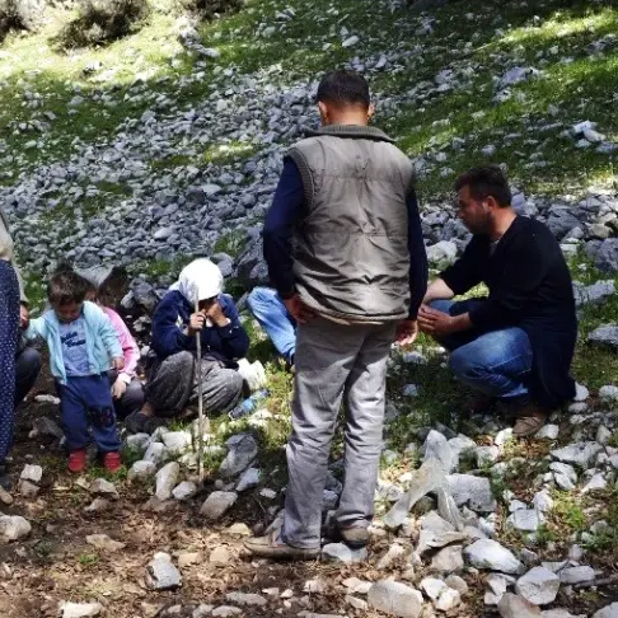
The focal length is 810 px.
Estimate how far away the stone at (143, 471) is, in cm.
593.0
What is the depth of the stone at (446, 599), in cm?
410.2
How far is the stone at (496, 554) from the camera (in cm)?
428.9
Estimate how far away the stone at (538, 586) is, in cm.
399.0
